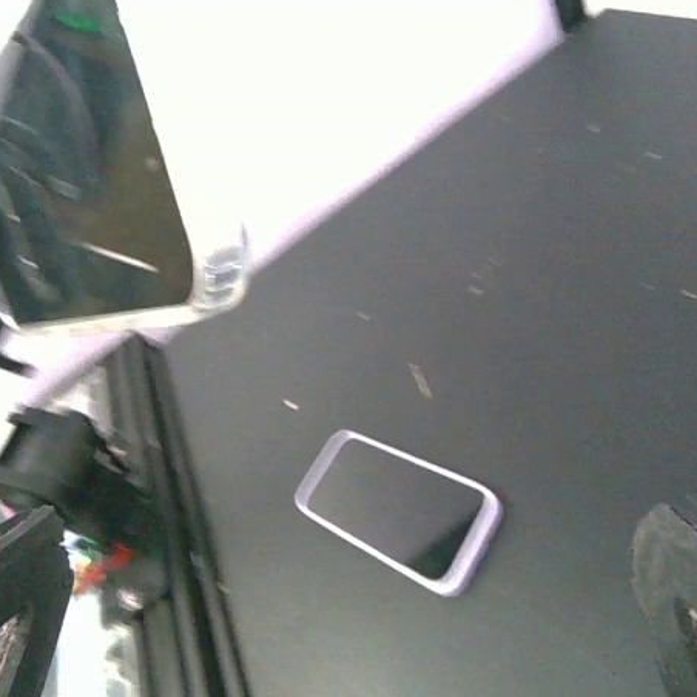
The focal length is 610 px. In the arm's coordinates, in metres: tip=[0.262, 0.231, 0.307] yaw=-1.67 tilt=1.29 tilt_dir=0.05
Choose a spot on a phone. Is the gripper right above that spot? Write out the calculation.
Phone: at (421, 518)
Where the gripper would land: below the image
Offset right in the image ~ -0.098 m
Offset up in the image ~ 0.173 m
Image right, in the arm's axes = (cos(yaw), sin(yaw)) = (cos(-1.67), sin(-1.67)) = (-0.099, -0.995)
Image up, in the arm's axes = (-sin(yaw), cos(yaw)) = (0.995, -0.099)
Move = offset right * image right + offset up * image up = -0.098 * (-0.099, -0.995) + 0.173 * (0.995, -0.099) = (0.182, 0.080) m
New position = tip + move = (0.262, 0.231) + (0.182, 0.080) = (0.444, 0.311) m
Length of the move = sqrt(0.182**2 + 0.080**2) = 0.199 m
Lined up (within 0.02 m)? 0.199 >= 0.02, so no
